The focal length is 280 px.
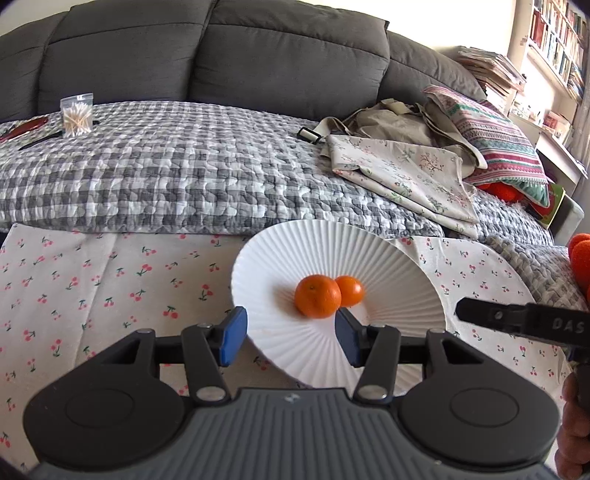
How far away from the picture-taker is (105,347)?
0.188 metres

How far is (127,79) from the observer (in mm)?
575

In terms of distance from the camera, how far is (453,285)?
13.56 inches

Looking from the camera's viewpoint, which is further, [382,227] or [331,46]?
[331,46]

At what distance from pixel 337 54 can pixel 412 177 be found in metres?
0.481

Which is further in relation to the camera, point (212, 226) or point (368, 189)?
point (368, 189)

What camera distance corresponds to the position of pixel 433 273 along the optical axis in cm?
35.8

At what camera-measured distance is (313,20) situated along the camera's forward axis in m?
0.626

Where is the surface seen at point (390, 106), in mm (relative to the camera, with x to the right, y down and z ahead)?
(283, -405, 673)

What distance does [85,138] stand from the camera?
0.351m

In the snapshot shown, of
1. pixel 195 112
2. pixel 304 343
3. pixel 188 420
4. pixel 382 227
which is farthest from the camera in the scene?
pixel 195 112

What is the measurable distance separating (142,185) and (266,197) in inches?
6.32

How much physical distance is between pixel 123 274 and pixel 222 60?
68.0cm

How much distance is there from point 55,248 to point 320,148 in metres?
0.478

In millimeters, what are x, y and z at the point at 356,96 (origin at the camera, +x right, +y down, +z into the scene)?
(196, -452, 718)

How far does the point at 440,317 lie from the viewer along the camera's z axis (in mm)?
242

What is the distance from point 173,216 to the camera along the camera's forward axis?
30.4cm

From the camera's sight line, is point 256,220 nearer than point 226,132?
Yes

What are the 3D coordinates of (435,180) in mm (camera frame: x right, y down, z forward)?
(299, -141, 502)

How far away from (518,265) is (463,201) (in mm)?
168

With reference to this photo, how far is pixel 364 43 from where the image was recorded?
0.670 meters

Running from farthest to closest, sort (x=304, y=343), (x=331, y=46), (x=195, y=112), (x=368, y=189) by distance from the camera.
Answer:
(x=331, y=46) > (x=195, y=112) > (x=368, y=189) > (x=304, y=343)

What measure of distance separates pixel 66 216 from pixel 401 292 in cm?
41.8
